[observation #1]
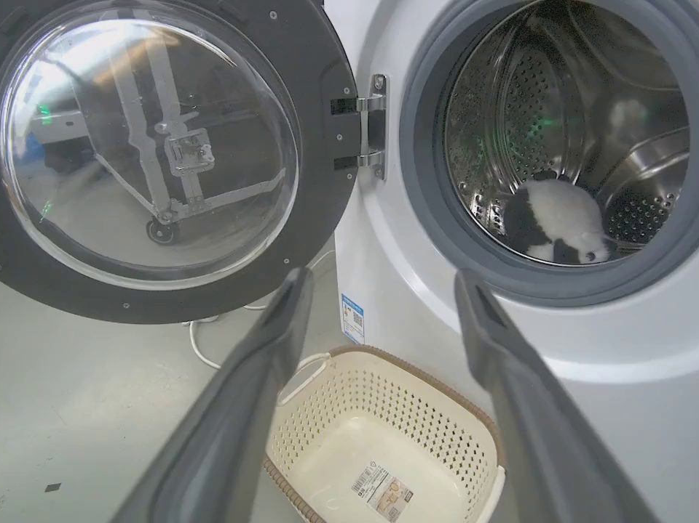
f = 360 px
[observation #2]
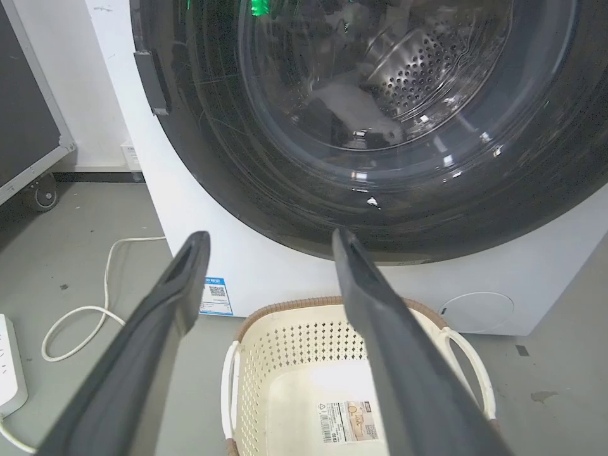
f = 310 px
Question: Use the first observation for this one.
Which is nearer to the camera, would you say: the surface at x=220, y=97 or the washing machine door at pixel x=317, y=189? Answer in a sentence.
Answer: The nearer to the camera, of the surface at x=220, y=97 and the washing machine door at pixel x=317, y=189, is the surface at x=220, y=97.

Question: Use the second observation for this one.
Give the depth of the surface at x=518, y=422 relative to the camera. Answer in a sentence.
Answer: The surface at x=518, y=422 lies at roughly 48.4 centimetres from the camera.

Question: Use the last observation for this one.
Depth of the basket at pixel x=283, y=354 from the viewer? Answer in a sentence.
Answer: Relative to the camera, the basket at pixel x=283, y=354 sits at a depth of 51.5 centimetres.

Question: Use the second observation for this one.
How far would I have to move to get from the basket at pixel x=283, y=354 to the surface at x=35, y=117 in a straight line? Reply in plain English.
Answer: Straight-line distance, the basket at pixel x=283, y=354 to the surface at x=35, y=117: 98.9 centimetres.

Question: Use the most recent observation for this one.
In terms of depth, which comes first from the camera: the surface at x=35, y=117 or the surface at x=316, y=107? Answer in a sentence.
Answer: When the surface at x=35, y=117 and the surface at x=316, y=107 are compared by distance to the camera, the closer is the surface at x=316, y=107.

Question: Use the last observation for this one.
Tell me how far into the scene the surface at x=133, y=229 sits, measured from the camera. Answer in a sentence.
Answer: The picture puts the surface at x=133, y=229 at a depth of 85.4 centimetres.

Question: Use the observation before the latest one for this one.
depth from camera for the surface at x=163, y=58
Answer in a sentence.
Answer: The estimated depth of the surface at x=163, y=58 from the camera is 33.6 centimetres.

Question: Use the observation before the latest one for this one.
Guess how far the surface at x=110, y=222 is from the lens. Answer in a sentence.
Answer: The surface at x=110, y=222 sits 38.5 centimetres from the camera.

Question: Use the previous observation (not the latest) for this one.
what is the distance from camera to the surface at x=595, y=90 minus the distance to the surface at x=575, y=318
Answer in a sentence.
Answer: Taking the surface at x=575, y=318 as the reference, the surface at x=595, y=90 is farther away by 20.9 centimetres.

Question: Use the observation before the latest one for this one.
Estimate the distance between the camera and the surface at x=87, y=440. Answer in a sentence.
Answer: The camera sees the surface at x=87, y=440 at a depth of 64.2 centimetres.

